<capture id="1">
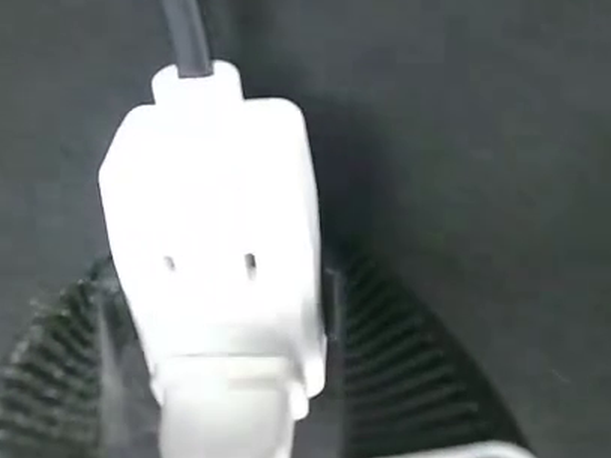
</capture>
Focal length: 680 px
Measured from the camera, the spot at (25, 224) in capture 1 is 11.8 centimetres away.
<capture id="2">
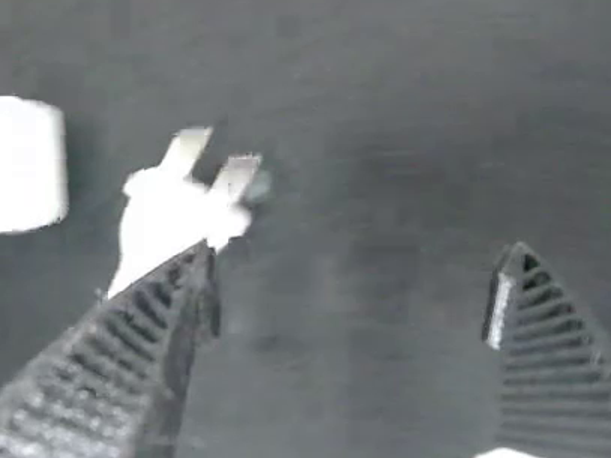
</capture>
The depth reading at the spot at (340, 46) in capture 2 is 15.8 centimetres.
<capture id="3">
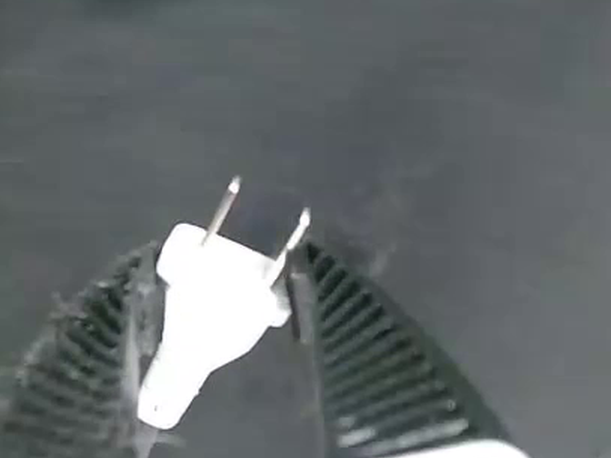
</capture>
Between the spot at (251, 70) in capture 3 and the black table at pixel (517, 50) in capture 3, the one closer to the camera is the spot at (251, 70) in capture 3.
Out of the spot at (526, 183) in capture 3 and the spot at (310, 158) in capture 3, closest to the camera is the spot at (310, 158) in capture 3.
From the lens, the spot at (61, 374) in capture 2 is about 9.5 centimetres away.
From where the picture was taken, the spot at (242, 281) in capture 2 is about 16.2 centimetres away.
